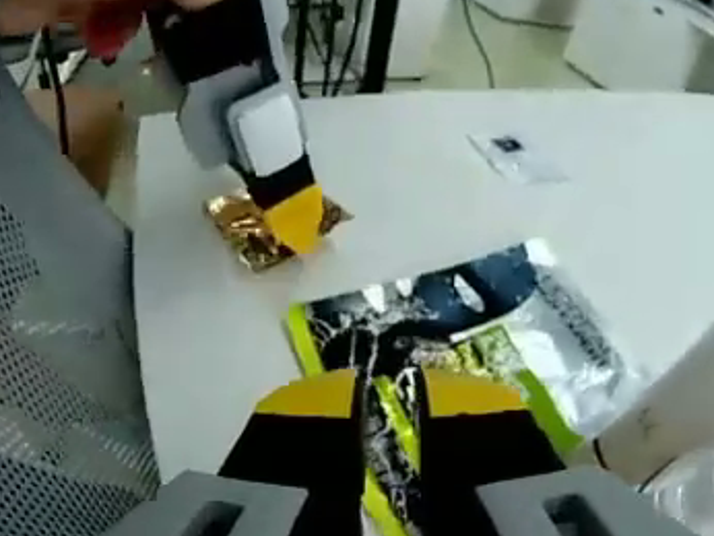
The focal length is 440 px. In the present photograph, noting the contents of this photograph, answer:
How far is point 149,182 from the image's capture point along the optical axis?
252mm

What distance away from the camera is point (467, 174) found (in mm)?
298

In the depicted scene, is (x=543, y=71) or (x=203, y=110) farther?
(x=543, y=71)

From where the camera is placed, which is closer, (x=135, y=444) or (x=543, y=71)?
(x=135, y=444)

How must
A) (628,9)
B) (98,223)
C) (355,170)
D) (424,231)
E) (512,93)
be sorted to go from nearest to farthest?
(98,223) < (424,231) < (355,170) < (512,93) < (628,9)

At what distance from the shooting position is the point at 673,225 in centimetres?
28.8

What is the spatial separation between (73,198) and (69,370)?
86 millimetres

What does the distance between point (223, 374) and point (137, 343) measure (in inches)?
1.86

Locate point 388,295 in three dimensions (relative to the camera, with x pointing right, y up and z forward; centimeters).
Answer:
(1.6, -1.4, 21.8)

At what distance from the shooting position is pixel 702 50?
1754 millimetres

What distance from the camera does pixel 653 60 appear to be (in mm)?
1904

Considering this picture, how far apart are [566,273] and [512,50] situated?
2820 mm

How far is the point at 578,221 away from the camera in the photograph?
0.277 m

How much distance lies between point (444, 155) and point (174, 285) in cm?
20.9

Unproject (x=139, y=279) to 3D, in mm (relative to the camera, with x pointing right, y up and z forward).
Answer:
(-112, -10, 207)

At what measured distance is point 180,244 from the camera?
226mm

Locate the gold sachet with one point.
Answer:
[258, 229]

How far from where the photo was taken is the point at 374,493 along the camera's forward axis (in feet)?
0.511
